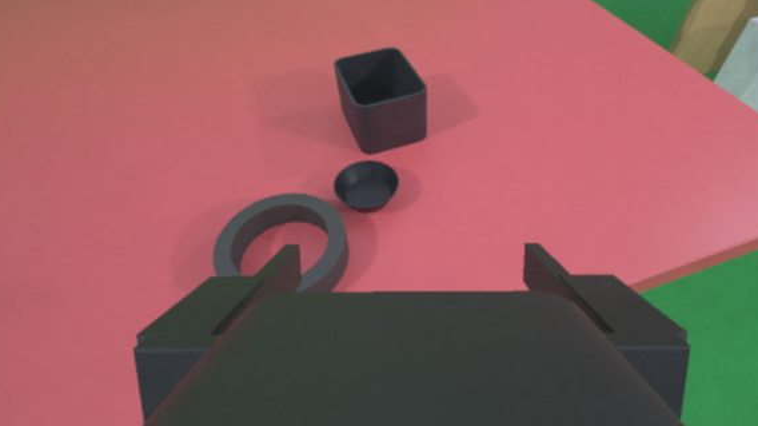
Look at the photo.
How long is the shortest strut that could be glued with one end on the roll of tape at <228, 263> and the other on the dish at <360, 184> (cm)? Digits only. 1.0
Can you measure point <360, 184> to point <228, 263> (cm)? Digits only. 13.5
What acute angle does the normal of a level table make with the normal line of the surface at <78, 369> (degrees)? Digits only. 0
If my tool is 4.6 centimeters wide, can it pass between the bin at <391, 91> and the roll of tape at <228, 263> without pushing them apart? yes
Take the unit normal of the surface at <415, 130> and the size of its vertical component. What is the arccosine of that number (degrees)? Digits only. 90
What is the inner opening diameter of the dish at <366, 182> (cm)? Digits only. 5.7
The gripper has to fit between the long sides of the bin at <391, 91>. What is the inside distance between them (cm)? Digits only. 6.9
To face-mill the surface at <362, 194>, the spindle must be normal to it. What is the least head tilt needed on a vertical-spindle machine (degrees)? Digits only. 0
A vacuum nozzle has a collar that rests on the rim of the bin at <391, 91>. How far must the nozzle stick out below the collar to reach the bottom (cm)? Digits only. 5.6
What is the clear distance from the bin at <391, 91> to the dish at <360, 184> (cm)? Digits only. 3.0
